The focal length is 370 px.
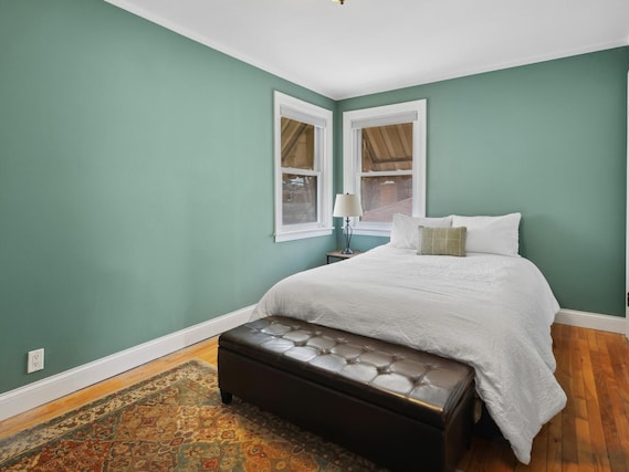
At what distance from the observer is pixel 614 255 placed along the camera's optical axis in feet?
9.87

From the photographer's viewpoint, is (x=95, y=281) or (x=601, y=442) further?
(x=95, y=281)

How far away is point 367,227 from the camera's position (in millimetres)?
4436

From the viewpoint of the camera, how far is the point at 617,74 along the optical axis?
2.94m

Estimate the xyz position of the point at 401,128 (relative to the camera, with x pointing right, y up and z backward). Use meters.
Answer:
(1.00, 1.23, -4.19)

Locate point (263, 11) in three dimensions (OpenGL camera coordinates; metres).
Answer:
(-0.35, 1.54, -2.54)

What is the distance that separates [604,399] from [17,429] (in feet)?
10.3

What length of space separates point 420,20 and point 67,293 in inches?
116

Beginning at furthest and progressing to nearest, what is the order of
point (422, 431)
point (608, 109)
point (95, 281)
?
point (608, 109)
point (95, 281)
point (422, 431)

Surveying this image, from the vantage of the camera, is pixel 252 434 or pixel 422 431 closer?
pixel 422 431

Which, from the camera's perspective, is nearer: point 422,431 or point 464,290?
point 422,431

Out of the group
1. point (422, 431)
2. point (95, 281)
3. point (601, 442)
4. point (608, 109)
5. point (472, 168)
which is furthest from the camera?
point (472, 168)

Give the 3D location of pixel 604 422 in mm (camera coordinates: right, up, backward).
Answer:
(1473, -949, -1829)

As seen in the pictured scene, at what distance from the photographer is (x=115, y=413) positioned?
2.00 metres

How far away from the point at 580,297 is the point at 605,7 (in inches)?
88.6

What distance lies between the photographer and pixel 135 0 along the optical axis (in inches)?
94.7

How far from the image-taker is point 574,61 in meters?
3.10

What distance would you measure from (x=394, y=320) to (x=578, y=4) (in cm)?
246

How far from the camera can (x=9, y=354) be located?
2009 mm

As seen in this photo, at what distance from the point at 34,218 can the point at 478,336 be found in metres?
2.36

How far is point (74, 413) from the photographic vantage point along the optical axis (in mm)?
2015

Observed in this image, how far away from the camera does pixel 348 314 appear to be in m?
1.96

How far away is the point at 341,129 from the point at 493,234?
225 cm
